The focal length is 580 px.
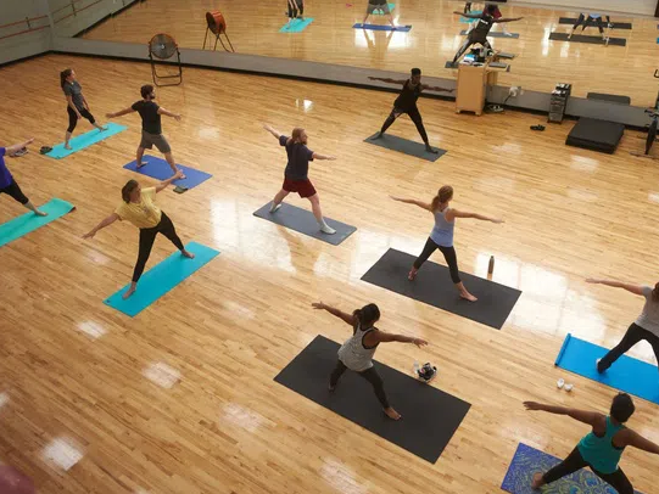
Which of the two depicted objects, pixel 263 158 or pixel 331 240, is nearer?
pixel 331 240

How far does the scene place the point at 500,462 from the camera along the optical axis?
434cm

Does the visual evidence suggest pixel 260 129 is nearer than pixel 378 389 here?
No

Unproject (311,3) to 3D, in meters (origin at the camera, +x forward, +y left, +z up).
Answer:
(11.64, 0.35, 4.84)

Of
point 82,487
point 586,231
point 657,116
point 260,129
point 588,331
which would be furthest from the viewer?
point 260,129

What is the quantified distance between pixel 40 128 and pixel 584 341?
30.7 feet

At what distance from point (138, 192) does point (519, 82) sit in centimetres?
738

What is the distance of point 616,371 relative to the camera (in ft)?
16.7

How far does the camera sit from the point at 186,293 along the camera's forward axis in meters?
6.25

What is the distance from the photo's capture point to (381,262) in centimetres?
657

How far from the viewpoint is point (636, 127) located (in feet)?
30.8

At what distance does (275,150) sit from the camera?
9235mm

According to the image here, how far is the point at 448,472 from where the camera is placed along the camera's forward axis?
14.1 feet

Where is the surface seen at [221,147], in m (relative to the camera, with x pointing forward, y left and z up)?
(9.39, 1.71, 1.57)

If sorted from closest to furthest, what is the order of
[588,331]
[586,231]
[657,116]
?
[588,331]
[586,231]
[657,116]

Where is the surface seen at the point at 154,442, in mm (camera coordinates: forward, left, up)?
(4623, 1363, -1526)

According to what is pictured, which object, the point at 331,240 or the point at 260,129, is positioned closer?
the point at 331,240

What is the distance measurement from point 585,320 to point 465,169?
341 cm

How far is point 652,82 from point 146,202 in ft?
28.6

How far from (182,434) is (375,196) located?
168 inches

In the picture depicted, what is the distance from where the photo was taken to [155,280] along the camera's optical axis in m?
6.45

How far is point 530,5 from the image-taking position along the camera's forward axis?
28.9 ft

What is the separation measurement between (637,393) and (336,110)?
294 inches
